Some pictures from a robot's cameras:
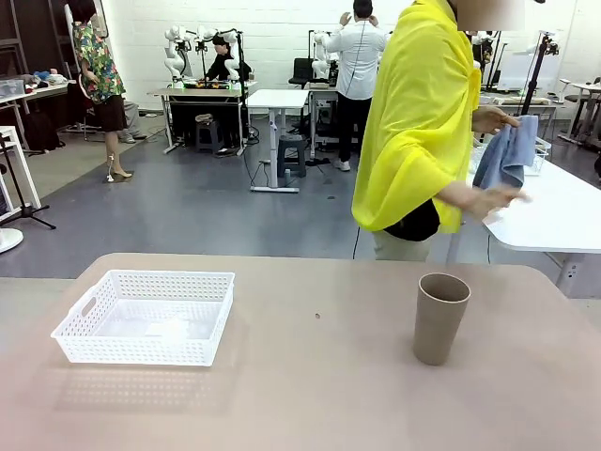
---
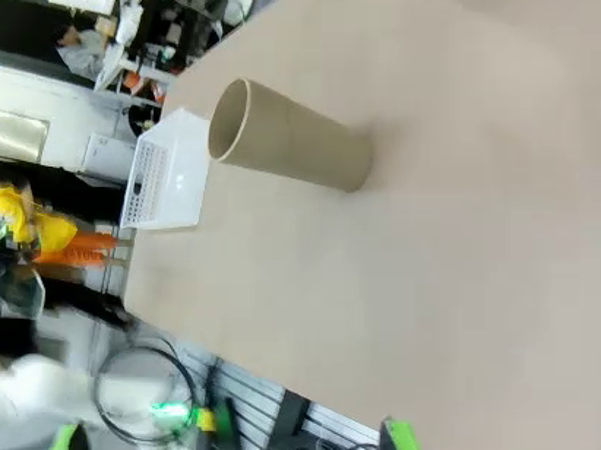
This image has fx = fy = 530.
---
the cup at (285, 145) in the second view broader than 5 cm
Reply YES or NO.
YES

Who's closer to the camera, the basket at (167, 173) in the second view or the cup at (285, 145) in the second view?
cup

